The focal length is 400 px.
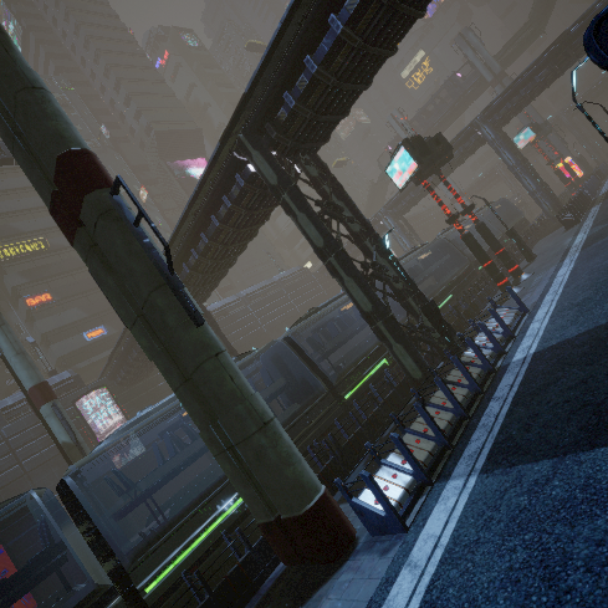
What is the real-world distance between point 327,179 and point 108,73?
66271 millimetres

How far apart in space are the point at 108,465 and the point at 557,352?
1262 inches

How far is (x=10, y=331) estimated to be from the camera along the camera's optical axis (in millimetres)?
20662

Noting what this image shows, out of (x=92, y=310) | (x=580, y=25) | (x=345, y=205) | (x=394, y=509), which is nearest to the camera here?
(x=394, y=509)

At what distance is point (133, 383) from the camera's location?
113 ft

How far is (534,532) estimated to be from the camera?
17.0 feet

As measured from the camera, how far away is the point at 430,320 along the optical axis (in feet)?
51.0

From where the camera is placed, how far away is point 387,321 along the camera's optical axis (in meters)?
14.1

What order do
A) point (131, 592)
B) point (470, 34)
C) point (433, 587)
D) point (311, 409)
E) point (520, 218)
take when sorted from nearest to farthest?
point (433, 587) → point (131, 592) → point (311, 409) → point (520, 218) → point (470, 34)

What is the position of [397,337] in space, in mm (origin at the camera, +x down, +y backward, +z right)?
(1206, -14223, 3389)

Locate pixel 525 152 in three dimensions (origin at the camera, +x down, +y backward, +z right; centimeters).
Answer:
(-2999, -7686, 4387)

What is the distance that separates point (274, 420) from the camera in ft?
27.4

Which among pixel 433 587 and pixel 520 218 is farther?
pixel 520 218

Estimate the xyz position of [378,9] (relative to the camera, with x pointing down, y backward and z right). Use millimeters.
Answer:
(-8387, -11205, 2145)

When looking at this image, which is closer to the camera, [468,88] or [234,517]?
[234,517]

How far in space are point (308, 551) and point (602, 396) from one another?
6.32m

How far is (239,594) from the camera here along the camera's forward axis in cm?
888

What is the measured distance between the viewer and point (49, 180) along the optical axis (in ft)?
31.6

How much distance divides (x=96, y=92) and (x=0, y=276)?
130ft

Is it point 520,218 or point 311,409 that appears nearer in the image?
point 311,409

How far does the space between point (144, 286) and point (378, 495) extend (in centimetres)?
620

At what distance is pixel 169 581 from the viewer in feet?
31.2

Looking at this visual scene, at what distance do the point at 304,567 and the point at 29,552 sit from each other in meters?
27.2
